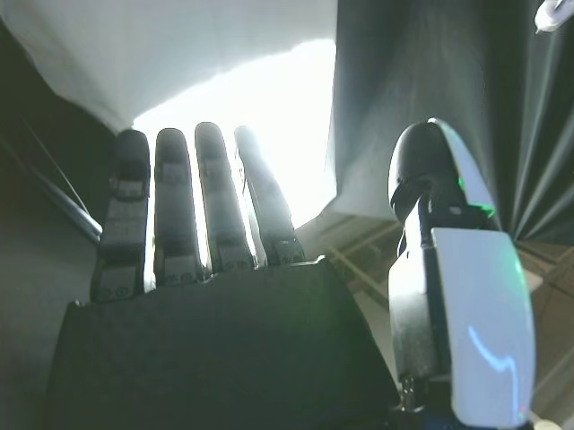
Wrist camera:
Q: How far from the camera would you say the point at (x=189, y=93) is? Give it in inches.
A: 22.1 in or so.
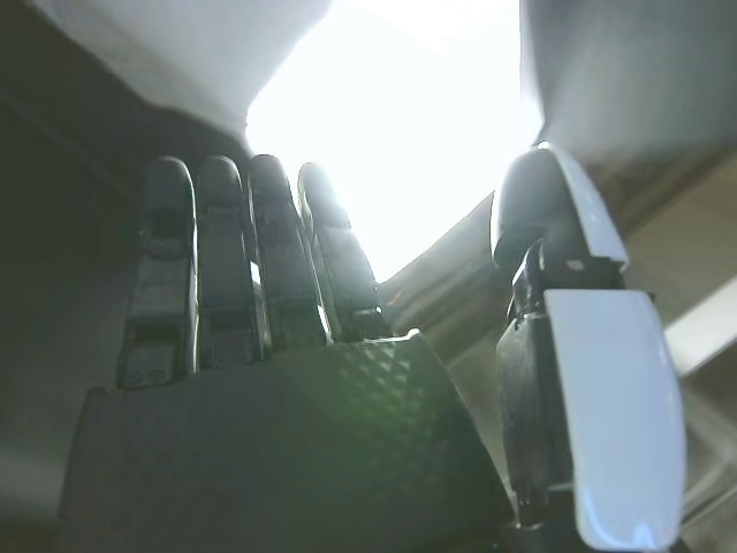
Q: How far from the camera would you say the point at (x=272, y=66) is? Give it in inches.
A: 19.6 in or so.
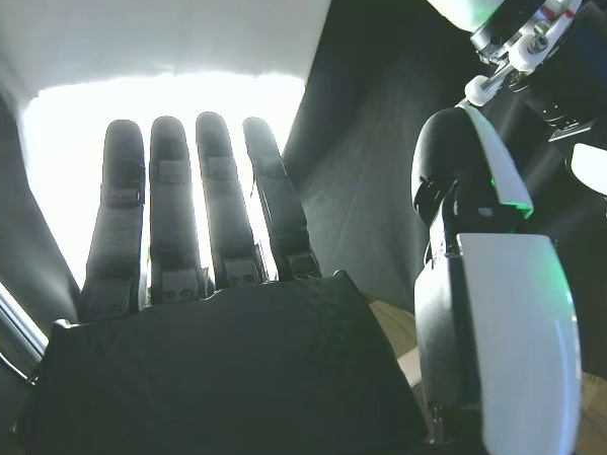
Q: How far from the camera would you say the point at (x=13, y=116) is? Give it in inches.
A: 18.7 in or so.
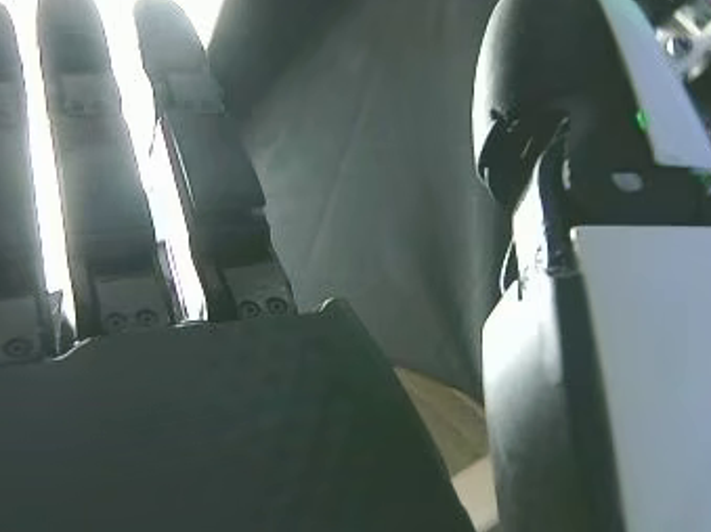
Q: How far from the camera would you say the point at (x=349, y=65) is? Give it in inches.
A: 31.2 in or so.
